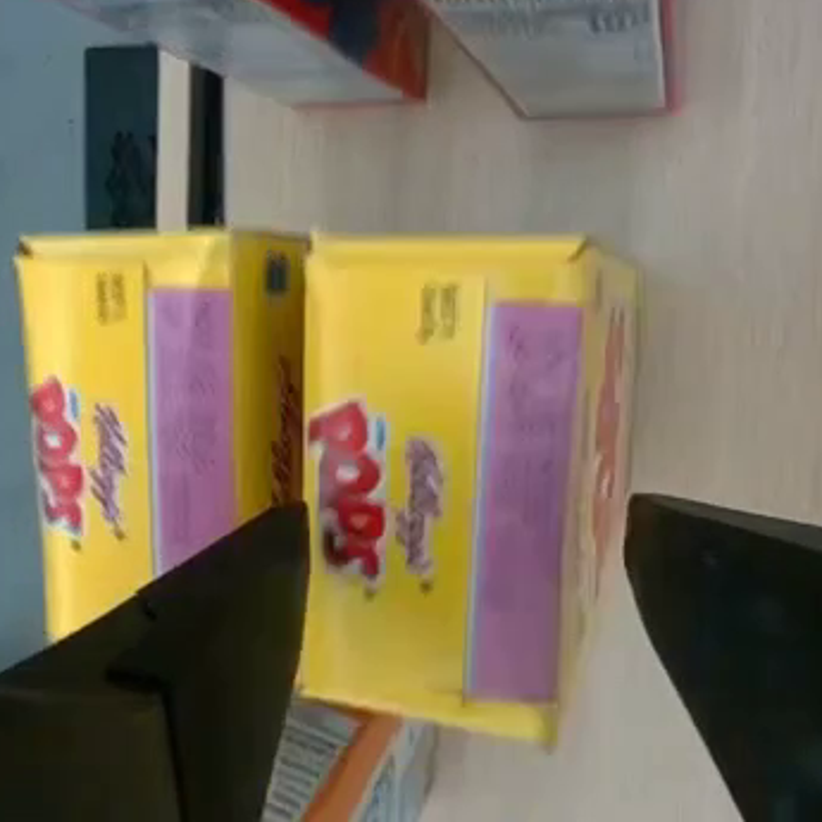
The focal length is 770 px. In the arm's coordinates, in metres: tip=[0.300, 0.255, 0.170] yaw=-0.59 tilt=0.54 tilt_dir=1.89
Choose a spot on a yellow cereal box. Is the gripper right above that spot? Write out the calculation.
Yellow cereal box: at (456, 480)
Going straight down, the gripper lands at: (464, 535)
Gap right in the image ~ 0.002 m
Gap up in the image ~ 0.009 m
Image right, in the arm's axes = (cos(yaw), sin(yaw)) = (cos(-0.59), sin(-0.59)) = (0.831, -0.556)
Image up, in the arm's axes = (-sin(yaw), cos(yaw)) = (0.556, 0.831)
Move = gap right * image right + gap up * image up = 0.002 * (0.831, -0.556) + 0.009 * (0.556, 0.831) = (0.007, 0.006) m
Target = tip + move = (0.300, 0.255) + (0.007, 0.006) = (0.307, 0.261) m
Length of the move = sqrt(0.007**2 + 0.006**2) = 0.009 m
Lined up (within 0.02 m)? 0.009 < 0.02, so yes
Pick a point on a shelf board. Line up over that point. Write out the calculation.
Shelf board: at (768, 248)
Going straight down, the gripper lands at: (464, 535)
Gap right in the image ~ 0.040 m
Gap up in the image ~ 0.056 m
Image right, in the arm's axes = (cos(yaw), sin(yaw)) = (cos(-0.59), sin(-0.59)) = (0.831, -0.556)
Image up, in the arm's axes = (-sin(yaw), cos(yaw)) = (0.556, 0.831)
Move = gap right * image right + gap up * image up = 0.040 * (0.831, -0.556) + 0.056 * (0.556, 0.831) = (0.064, 0.024) m
Target = tip + move = (0.300, 0.255) + (0.064, 0.024) = (0.364, 0.279) m
Length of the move = sqrt(0.064**2 + 0.024**2) = 0.068 m
Lined up before the move (within 0.02 m)? 0.068 >= 0.02, so no
